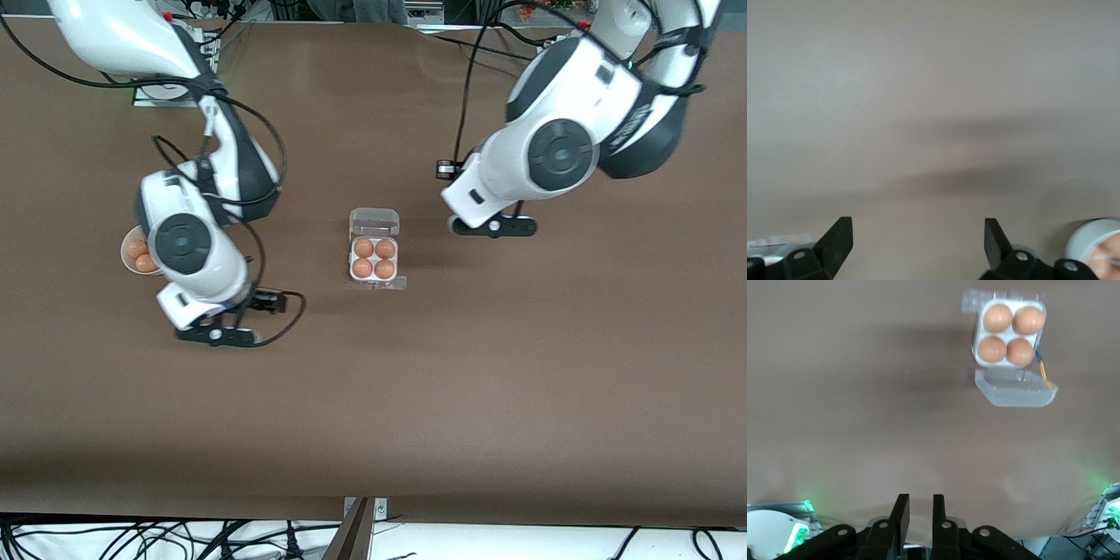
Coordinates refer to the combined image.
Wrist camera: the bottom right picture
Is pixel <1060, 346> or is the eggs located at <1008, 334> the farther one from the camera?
pixel <1060, 346>
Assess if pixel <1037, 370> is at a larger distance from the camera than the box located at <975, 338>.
yes
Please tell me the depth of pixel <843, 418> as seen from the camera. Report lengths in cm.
44.2cm
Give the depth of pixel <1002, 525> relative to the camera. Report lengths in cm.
73.3cm
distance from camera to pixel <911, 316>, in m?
0.352m
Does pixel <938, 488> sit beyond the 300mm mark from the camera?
yes
